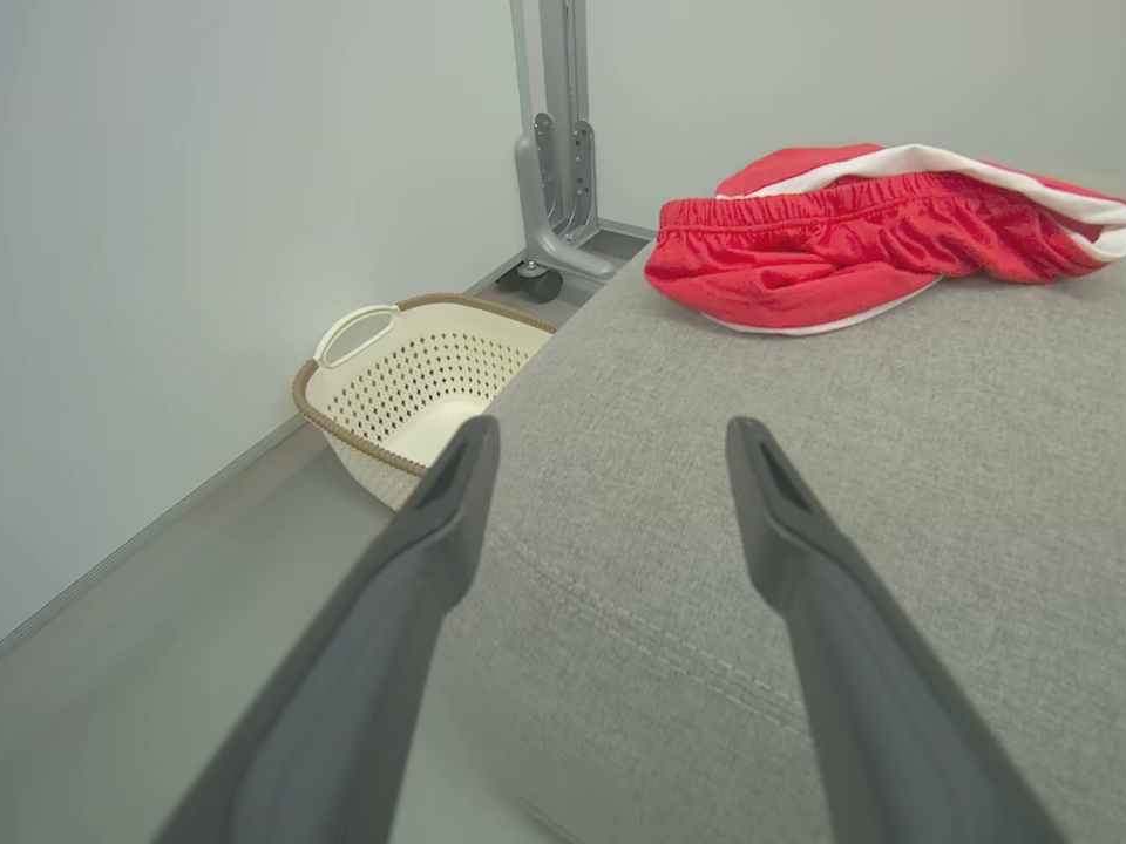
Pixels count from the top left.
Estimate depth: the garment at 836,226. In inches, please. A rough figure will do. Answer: 11 in
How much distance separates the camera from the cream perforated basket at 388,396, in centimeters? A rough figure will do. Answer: 67 cm
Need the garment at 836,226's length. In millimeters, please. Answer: 210 mm
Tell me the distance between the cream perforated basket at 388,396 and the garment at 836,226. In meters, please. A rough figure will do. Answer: 0.53 m
